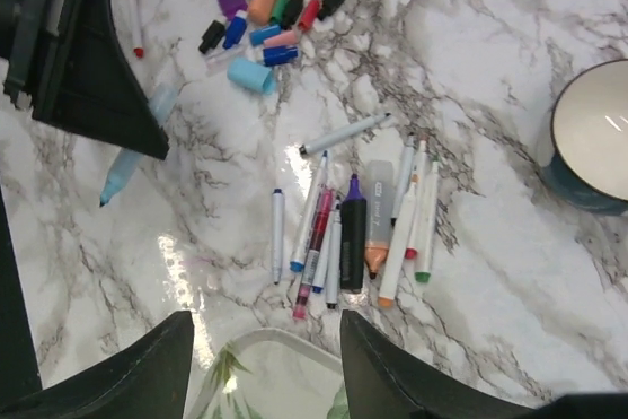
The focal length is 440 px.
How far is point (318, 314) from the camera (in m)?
0.37
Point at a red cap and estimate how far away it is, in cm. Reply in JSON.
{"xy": [309, 15], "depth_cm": 42.3}
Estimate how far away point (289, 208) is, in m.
0.40
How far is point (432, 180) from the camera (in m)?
0.37
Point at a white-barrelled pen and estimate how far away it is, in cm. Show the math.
Location: (321, 173)
Edges: (295, 271), (326, 151)
Span in the image = sqrt((326 - 295)^2 + (271 - 151)^2) = 124 px
Real span ≈ 11.2 cm
Distance = focal length * real span / span in the image = 440 * 11.2 / 124 = 39.7 cm
